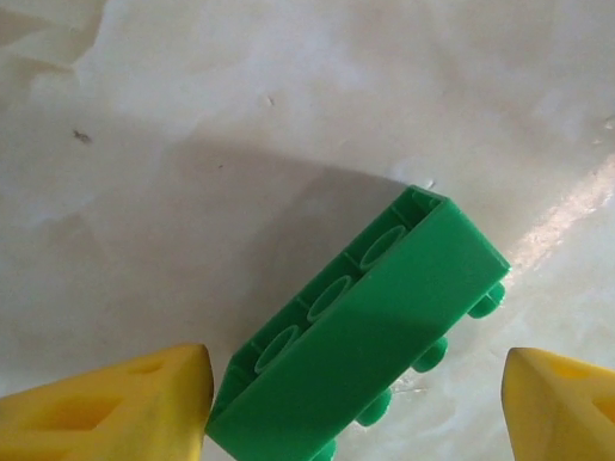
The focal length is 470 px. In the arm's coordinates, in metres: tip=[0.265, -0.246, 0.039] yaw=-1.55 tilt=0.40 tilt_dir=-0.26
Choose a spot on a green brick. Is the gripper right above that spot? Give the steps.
Green brick: at (356, 344)
Going straight down, the gripper lands at: (357, 370)
Error right in the picture ~ -0.001 m
Error up in the picture ~ 0.008 m
Picture right, in the arm's axes = (cos(yaw), sin(yaw)) = (cos(-1.55), sin(-1.55)) = (0.021, -1.000)
Picture up, in the arm's axes = (-sin(yaw), cos(yaw)) = (1.000, 0.021)
Move = error right * picture right + error up * picture up = -0.001 * (0.021, -1.000) + 0.008 * (1.000, 0.021) = (0.008, 0.001) m
Target = tip + move = (0.265, -0.246) + (0.008, 0.001) = (0.273, -0.245) m
Distance to move = sqrt(0.008**2 + 0.001**2) = 0.008 m
Lined up (within 0.02 m)? 0.008 < 0.02, so yes
